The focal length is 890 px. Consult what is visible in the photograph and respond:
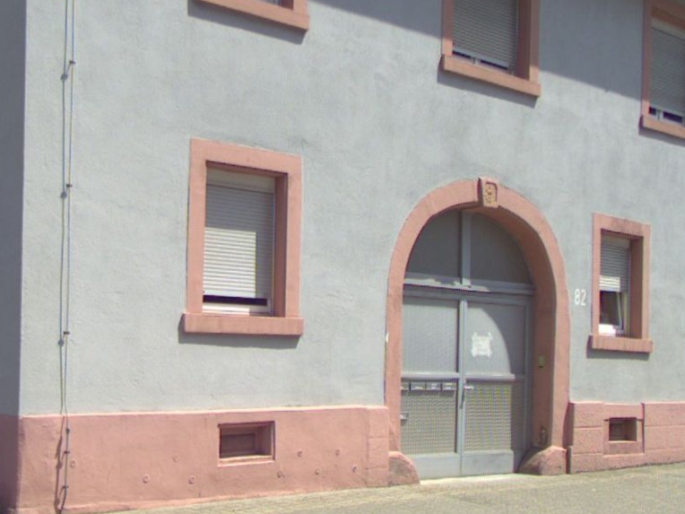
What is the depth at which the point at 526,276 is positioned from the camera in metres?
12.7

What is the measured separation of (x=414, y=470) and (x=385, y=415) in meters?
0.80

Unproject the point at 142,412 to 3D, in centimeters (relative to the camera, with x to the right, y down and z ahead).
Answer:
(-175, 131, 766)

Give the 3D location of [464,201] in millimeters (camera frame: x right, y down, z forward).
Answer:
(1363, -604, 11192)

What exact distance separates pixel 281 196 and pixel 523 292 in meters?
4.24

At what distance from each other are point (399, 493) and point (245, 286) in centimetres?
255

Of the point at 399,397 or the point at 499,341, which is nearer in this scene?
the point at 399,397

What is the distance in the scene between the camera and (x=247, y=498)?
8.30 metres

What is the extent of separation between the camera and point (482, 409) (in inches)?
453

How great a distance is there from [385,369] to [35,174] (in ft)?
14.7

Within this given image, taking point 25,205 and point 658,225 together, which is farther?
point 658,225

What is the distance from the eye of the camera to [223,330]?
8.45 meters

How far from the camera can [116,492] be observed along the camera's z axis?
7.43 metres

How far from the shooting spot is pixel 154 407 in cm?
786

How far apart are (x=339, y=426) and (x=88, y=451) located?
296cm

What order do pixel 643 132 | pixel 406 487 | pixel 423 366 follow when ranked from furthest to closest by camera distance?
1. pixel 643 132
2. pixel 423 366
3. pixel 406 487

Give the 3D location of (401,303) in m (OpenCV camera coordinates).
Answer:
(0.61, 0.50, 10.18)

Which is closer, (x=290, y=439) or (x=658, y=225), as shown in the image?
(x=290, y=439)

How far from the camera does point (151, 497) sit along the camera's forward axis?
7.67 meters

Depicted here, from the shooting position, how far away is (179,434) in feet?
26.1

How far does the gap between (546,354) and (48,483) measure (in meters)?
7.21

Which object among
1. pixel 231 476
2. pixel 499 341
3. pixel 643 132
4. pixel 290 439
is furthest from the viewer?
pixel 643 132

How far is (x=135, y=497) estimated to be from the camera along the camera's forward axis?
7576 millimetres
